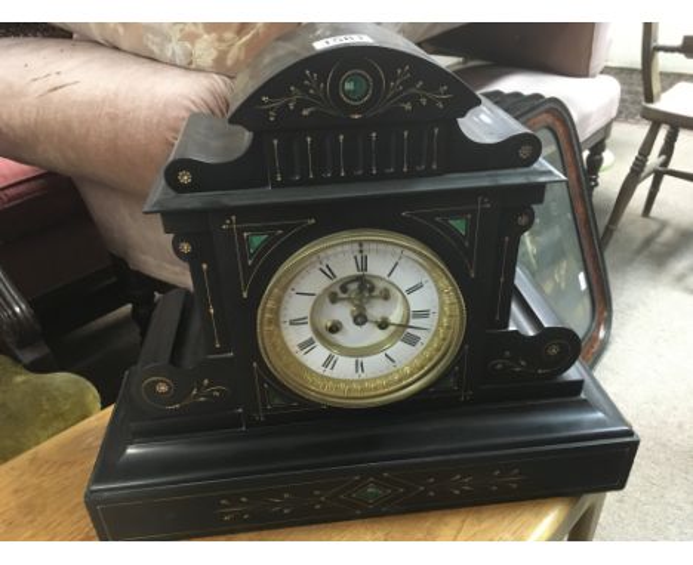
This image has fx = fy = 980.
Q1. What's farther from the viewpoint: the brass bezel or the mirror glass?
1. the mirror glass
2. the brass bezel
A1. 1.

Q2. Compare the depth of the spot at 622,346 and the spot at 550,441; which is closer to the camera?
1. the spot at 550,441
2. the spot at 622,346
A2. 1.

Q3. i need the depth for the spot at 413,343
1. 77.6 cm
2. 154.3 cm
A3. 1.

Q4. What depth does the camera see the spot at 628,303 at?
1. 317.2 cm
2. 166.6 cm
A4. 2.

Q5. need distance the brass bezel at 372,385 to the mirror glass at 558,249
1. 21.1 cm
2. 36.8 cm
3. 64.4 cm
4. 112.5 cm
A5. 3.

